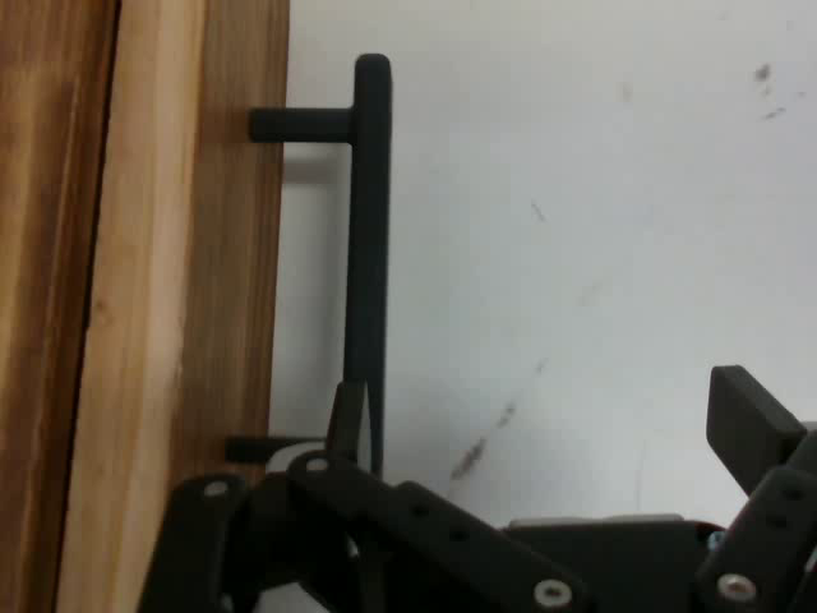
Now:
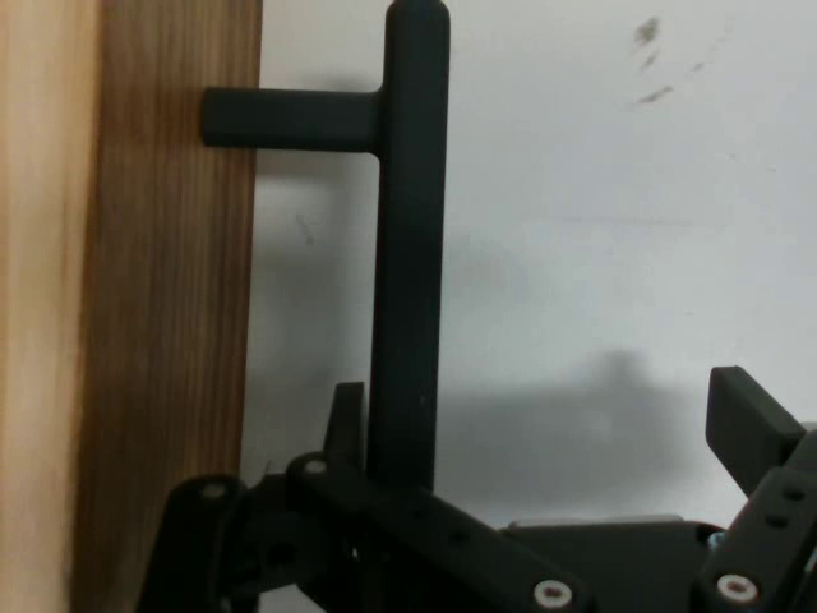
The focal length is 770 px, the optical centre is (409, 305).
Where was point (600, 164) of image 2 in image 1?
[746, 162]
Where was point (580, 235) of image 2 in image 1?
[736, 209]
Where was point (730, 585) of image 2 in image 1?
on the gripper
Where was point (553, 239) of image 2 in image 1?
[717, 213]
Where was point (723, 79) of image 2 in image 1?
out of view
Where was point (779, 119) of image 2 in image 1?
out of view
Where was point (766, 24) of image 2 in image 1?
out of view
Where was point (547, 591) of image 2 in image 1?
on the gripper
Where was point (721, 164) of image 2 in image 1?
out of view
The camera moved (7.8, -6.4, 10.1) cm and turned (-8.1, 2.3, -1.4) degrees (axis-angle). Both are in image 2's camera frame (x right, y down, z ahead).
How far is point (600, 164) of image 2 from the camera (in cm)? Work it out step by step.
Same point in image 1: (746, 162)
Lens distortion: small
Without the rotation = (746, 162) rotated by (8.1, -2.3, 1.4) degrees = (726, 57)
Shift in x = 726 - 600 = 126 px
Pixels from centre = 726 - 409 = 317 px
Depth = (focal length * move right - pixels from centre * move ahead) / shift = (770 * 7.8 - 317 * 10.1) / 126 = (6006 - 3201.7) / 126 = 2804.3 / 126 = 22.3 cm
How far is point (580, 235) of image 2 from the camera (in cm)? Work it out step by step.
Same point in image 1: (736, 209)
Lens distortion: small
Without the rotation = (736, 209) rotated by (8.1, -2.3, 1.4) degrees = (712, 106)
Shift in x = 712 - 580 = 132 px
Pixels from centre = 712 - 409 = 303 px
Depth = (focal length * move right - pixels from centre * move ahead) / shift = (770 * 7.8 - 303 * 10.1) / 132 = (6006 - 3060.3) / 132 = 2945.7 / 132 = 22.3 cm
